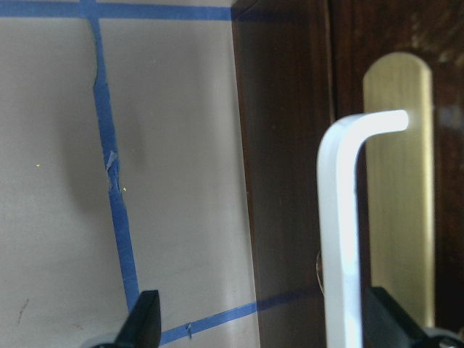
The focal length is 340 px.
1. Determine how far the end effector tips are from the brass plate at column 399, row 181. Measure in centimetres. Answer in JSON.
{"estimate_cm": 8.2}
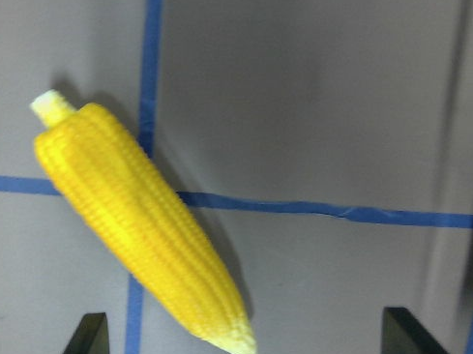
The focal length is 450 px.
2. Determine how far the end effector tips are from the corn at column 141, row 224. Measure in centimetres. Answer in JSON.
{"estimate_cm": 10.7}
